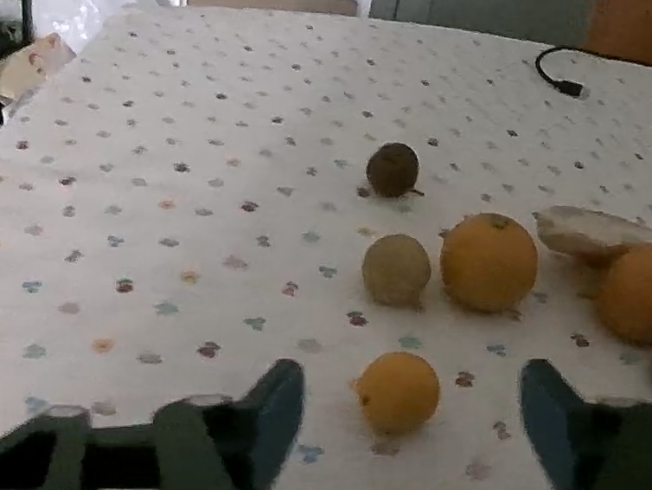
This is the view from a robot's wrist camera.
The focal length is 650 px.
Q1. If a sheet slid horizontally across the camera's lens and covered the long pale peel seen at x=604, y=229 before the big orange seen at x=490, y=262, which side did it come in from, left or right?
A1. right

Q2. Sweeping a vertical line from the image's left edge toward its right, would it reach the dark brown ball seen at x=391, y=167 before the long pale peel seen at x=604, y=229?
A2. yes

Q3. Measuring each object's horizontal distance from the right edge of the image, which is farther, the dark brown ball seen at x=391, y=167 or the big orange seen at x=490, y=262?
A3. the dark brown ball

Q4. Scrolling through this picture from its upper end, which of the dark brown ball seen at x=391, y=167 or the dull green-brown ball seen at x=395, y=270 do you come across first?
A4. the dark brown ball

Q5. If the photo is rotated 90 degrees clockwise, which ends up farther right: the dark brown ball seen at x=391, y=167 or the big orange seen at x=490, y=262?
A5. the dark brown ball

